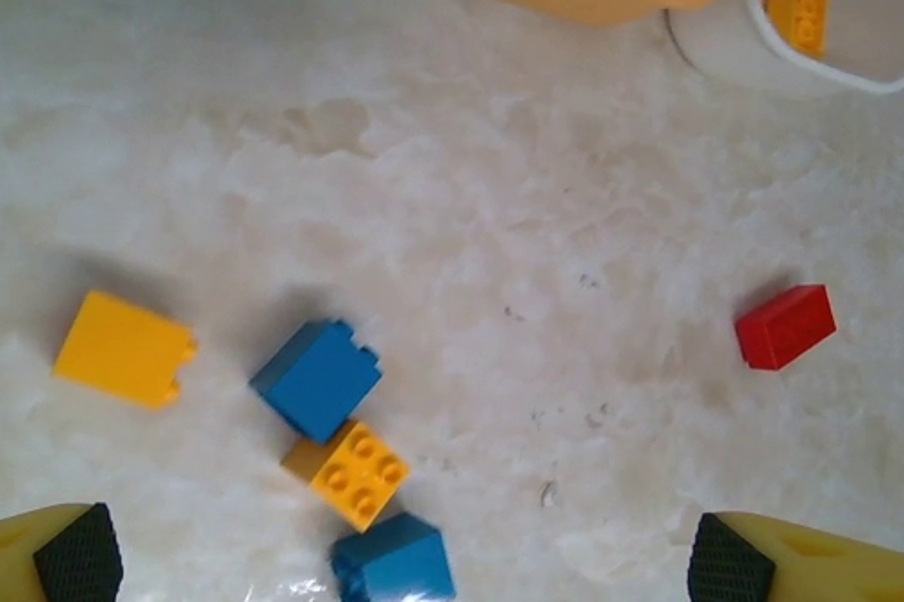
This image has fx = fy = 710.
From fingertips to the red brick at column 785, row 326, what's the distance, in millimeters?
It measures 399mm.

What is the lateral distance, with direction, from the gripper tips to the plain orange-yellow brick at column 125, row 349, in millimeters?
98mm left or so.

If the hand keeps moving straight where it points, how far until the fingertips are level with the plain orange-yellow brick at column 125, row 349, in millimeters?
The plain orange-yellow brick at column 125, row 349 is 142mm ahead.

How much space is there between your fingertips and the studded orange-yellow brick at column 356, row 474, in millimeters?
The studded orange-yellow brick at column 356, row 474 is 187mm away.

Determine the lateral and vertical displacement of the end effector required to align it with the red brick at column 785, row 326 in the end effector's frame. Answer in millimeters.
To center the red brick at column 785, row 326 on the tool axis, the gripper moves 229mm right and 133mm down.

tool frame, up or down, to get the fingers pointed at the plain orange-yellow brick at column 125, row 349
Move the gripper down.

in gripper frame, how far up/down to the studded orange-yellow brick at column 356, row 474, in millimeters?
You'd move 115mm down.

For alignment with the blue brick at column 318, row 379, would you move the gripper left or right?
Left!

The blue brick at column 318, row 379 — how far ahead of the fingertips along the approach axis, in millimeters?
164mm along the approach axis.

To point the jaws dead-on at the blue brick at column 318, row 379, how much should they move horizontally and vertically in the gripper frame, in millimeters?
It's 34mm left and 83mm down in the gripper's frame.

